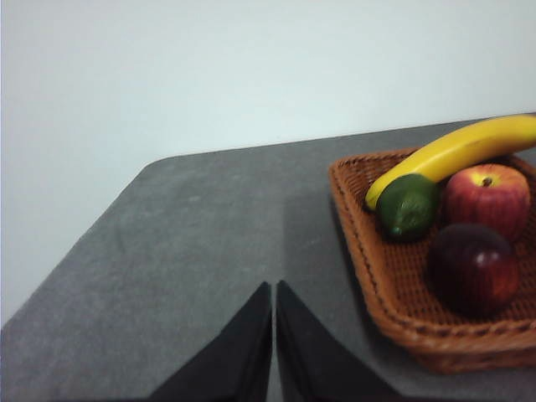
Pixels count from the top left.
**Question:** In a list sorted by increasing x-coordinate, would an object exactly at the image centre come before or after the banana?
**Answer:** before

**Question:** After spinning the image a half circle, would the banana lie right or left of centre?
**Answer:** left

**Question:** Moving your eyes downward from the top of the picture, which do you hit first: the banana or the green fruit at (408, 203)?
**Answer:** the banana

